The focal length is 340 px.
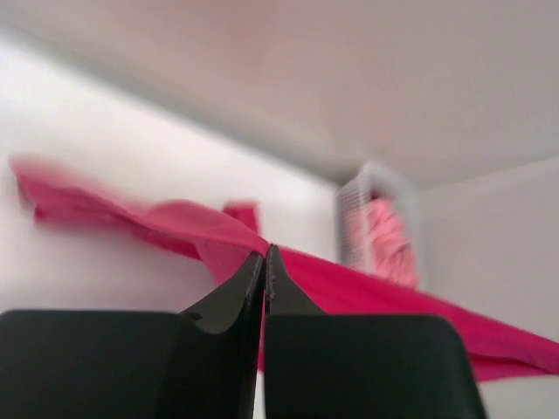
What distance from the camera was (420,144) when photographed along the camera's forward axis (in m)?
0.71

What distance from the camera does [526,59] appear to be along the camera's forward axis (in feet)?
1.53

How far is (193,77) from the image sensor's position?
1.673ft

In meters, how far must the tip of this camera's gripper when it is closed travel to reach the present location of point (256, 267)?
0.03

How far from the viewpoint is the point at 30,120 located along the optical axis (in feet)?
1.41

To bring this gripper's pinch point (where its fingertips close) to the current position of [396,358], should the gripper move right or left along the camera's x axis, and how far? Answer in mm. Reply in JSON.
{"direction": "right", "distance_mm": 17}

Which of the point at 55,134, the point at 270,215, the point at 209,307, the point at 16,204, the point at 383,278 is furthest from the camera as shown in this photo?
the point at 383,278

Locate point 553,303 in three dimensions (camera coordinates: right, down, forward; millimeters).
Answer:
(590, 195, 731)

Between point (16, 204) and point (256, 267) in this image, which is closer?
point (256, 267)

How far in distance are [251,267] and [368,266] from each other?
0.69m

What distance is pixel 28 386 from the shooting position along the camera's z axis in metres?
0.03

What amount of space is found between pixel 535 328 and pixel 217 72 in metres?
0.83

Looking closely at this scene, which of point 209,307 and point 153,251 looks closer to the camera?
point 209,307

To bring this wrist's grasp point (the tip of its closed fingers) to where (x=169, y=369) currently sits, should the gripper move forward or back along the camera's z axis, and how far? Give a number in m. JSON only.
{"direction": "back", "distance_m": 0.117}

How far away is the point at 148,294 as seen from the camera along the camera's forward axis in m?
0.48

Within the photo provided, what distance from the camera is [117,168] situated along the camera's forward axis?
49.6cm

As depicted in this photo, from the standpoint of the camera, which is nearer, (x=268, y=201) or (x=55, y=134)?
(x=55, y=134)

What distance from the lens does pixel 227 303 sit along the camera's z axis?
0.09 m

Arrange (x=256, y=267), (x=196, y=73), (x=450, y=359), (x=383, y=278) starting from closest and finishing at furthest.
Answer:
(x=450, y=359), (x=256, y=267), (x=196, y=73), (x=383, y=278)

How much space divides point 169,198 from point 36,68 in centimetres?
24.3

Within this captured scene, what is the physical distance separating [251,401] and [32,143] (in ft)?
1.59

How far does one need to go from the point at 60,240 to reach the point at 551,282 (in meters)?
0.93

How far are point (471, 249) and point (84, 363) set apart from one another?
98.0 cm

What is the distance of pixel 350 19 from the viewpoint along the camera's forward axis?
406 millimetres

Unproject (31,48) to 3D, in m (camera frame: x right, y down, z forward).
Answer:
(-0.328, -0.218, 0.450)

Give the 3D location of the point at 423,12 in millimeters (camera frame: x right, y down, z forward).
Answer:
(167, -233, 395)

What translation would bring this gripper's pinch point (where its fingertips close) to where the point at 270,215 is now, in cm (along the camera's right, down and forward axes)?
(-1.3, -1.2, 54.6)
